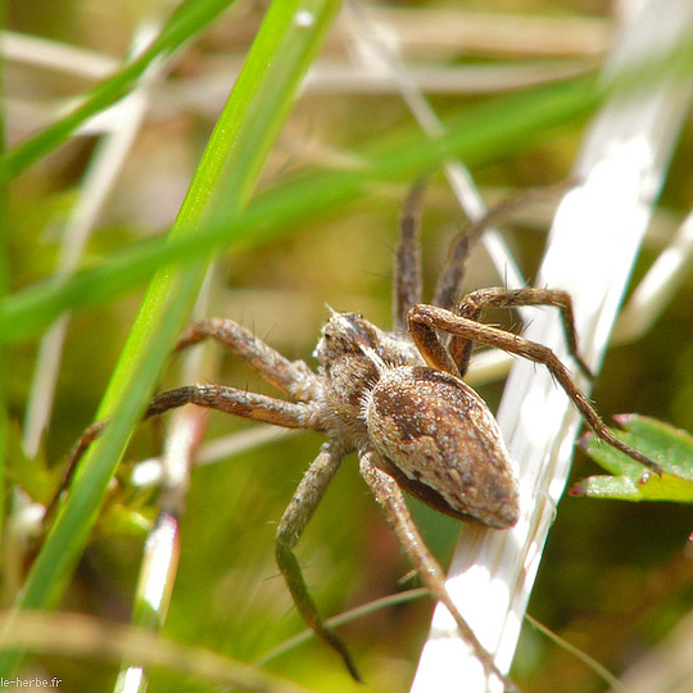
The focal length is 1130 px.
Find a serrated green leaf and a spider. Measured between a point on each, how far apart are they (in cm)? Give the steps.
Serrated green leaf: pixel (675, 462), depth ≈ 4.6 cm
Spider: pixel (394, 412), depth ≈ 4.9 cm
Offset across the image ≈ 1.2 cm
Depth offset = 4.9 − 4.6 = 0.3 cm
Straight-line distance = √(offset across the image² + depth offset²) = √(1.2² + 0.3²) = 1.2 cm
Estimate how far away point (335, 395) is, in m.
0.054
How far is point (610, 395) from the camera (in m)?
0.062
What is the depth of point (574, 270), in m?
0.052
